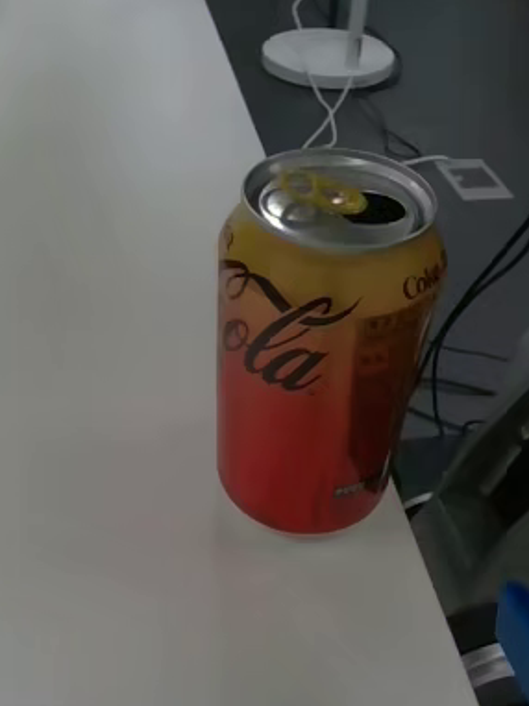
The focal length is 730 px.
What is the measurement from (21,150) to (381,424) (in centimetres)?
36.6

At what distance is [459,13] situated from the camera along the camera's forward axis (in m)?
2.980

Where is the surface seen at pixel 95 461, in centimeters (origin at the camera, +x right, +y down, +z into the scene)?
(-6.9, 4.4, 29.1)

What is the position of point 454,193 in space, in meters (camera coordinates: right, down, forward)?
(0.499, -0.420, 1.967)

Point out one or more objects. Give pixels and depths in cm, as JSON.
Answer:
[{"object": "can", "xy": [330, 344], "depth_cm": 20.1}]

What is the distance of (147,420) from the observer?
1.017 ft

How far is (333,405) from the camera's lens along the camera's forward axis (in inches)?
8.48

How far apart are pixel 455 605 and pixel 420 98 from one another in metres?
2.063

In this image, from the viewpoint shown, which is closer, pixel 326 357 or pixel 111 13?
pixel 326 357

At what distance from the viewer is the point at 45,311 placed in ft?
1.194

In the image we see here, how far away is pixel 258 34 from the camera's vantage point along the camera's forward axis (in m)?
2.798

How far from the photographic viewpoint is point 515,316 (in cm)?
158.9

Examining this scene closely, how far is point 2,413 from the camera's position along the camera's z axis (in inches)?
12.17

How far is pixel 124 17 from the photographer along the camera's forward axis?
691 millimetres

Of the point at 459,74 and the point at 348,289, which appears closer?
the point at 348,289

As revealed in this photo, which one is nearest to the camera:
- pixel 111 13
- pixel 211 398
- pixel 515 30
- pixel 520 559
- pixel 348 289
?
pixel 348 289

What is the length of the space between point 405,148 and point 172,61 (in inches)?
64.49

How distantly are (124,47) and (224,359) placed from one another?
49.7 cm
